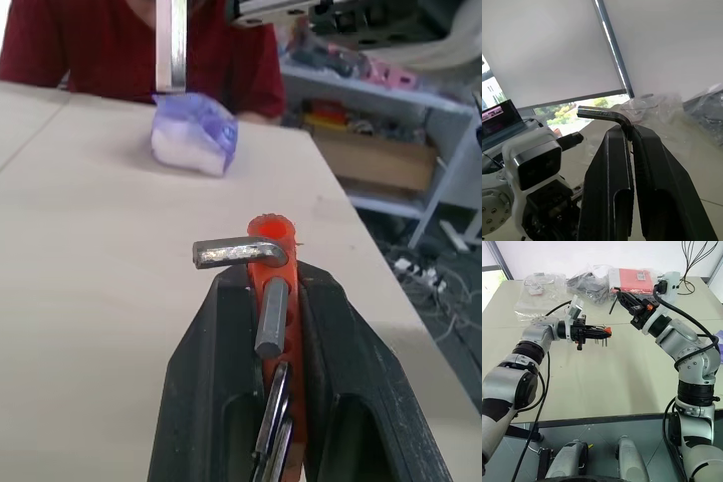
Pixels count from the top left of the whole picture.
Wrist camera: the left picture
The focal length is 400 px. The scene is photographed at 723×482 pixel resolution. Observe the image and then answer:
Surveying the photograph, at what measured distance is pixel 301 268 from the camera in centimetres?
8.6

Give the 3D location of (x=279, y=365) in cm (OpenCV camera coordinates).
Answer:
(0.7, 2.2, 6.9)

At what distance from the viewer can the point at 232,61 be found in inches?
32.15

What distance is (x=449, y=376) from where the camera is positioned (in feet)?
0.945

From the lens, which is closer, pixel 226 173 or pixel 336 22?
pixel 336 22

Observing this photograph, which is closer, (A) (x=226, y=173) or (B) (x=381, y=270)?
(B) (x=381, y=270)

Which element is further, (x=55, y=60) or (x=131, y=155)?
(x=55, y=60)

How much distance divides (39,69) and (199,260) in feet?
2.829

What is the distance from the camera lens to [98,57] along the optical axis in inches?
29.98

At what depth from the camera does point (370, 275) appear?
1.233 feet

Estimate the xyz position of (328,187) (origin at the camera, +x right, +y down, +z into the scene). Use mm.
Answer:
(112, -68, 519)

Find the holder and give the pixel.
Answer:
(268,229)

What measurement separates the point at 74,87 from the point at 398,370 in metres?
0.914

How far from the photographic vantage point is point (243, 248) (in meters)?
0.076

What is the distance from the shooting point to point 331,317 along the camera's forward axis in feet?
0.230

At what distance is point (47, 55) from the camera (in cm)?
75.7

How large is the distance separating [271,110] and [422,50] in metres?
0.713
